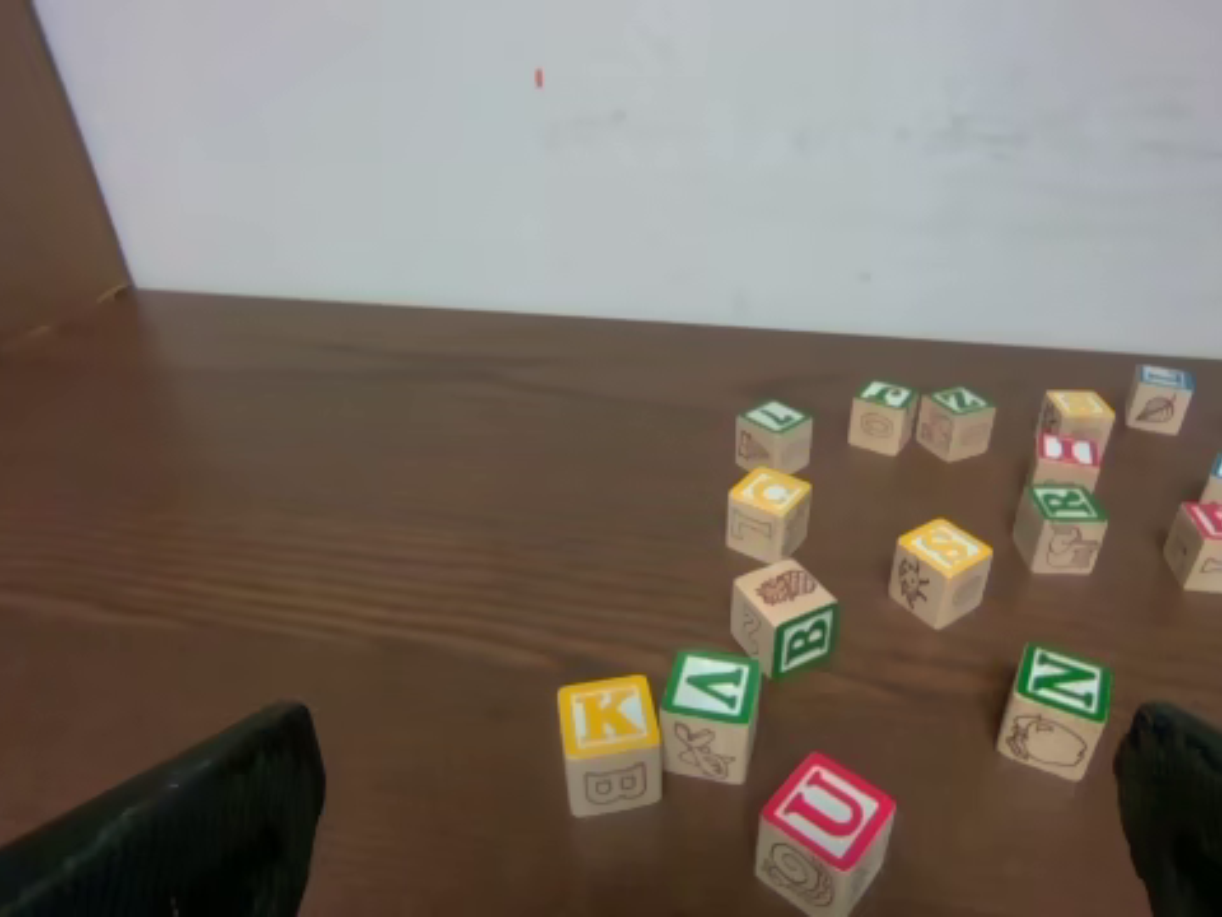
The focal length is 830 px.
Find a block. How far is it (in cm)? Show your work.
Location: (828, 813)
Edge pixels: (768, 805), (876, 872)
Apparent size = sqrt((876 - 768)^2 + (872 - 805)^2) = 127 px
True size ≈ 3.6 cm
Depth = focal length * true size / apparent size = 830 * 3.6 / 127 = 23.5 cm
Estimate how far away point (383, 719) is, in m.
0.301
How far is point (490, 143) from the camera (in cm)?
57.5
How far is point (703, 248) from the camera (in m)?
0.597
